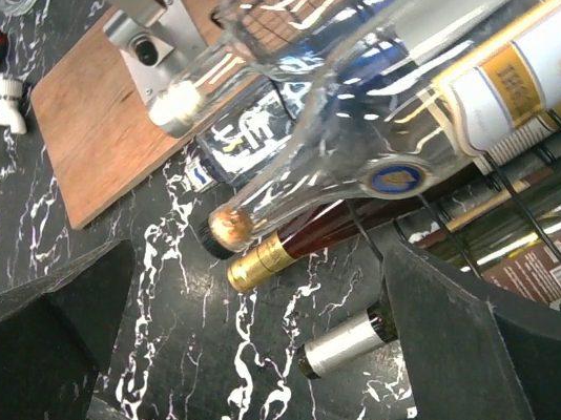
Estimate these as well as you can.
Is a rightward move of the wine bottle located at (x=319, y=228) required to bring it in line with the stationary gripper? no
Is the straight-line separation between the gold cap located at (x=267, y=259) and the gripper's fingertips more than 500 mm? no
